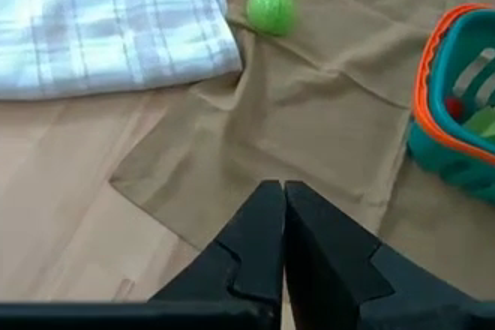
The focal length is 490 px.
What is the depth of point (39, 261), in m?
0.378
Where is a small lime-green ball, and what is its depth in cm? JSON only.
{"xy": [270, 6], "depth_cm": 48.9}
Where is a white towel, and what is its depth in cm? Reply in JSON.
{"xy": [87, 20], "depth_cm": 46.1}
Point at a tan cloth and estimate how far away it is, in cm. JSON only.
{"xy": [308, 122], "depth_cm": 47.8}
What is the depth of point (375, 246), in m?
0.073
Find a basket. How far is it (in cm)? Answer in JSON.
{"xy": [491, 41], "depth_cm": 47.7}
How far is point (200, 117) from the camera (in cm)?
45.0
